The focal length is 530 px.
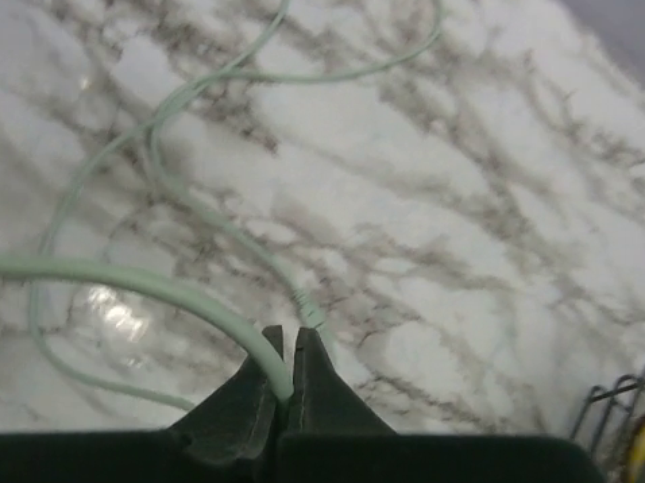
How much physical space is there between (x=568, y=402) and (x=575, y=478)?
1.329ft

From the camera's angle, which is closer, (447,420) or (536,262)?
(447,420)

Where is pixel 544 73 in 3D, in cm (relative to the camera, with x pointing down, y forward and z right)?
(-14.9, 48.0, 19.8)

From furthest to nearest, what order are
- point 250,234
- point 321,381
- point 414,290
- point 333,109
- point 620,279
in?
point 620,279 → point 333,109 → point 414,290 → point 250,234 → point 321,381

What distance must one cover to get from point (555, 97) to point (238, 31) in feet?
0.922

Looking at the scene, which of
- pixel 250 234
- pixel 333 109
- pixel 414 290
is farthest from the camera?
pixel 333 109

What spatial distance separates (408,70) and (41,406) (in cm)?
35.2

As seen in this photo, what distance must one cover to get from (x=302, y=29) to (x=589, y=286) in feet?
0.992

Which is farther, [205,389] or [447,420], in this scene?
[447,420]

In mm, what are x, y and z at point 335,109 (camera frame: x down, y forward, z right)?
(-97, 398, 9)

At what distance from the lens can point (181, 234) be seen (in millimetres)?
334

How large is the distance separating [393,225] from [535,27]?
258mm

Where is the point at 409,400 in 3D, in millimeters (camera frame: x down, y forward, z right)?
(105, 348, 58)

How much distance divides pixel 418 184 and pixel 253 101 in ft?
0.445

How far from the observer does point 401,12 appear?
44.8 centimetres

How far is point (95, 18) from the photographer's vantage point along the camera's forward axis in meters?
0.360

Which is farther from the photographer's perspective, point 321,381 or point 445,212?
point 445,212

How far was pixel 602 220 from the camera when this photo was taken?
0.449m

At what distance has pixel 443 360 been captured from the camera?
0.365 meters

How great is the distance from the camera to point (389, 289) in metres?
0.368

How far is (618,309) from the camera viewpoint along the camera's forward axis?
42.7 centimetres

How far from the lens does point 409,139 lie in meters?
0.411

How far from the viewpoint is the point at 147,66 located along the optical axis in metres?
0.361
